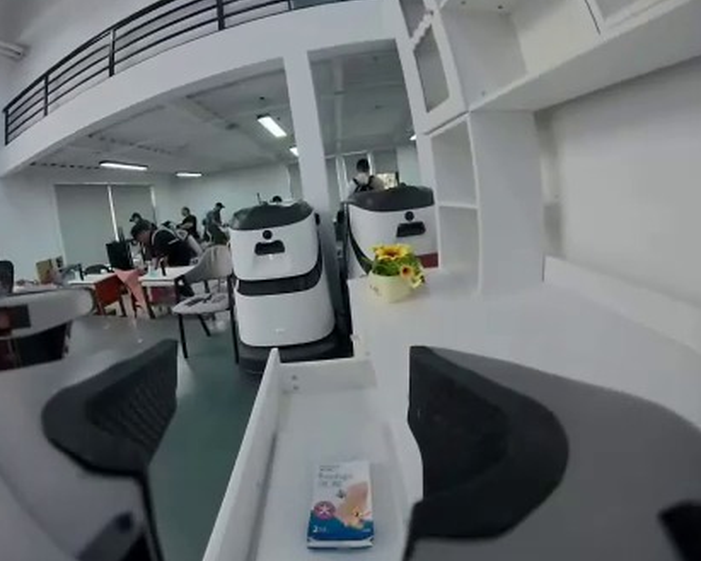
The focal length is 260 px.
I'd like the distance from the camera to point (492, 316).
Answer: about 0.63 m
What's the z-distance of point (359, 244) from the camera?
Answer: about 1.51 m
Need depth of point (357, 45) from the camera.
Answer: about 1.59 m
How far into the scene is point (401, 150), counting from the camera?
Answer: about 3.99 m
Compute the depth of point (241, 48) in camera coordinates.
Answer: about 1.49 m
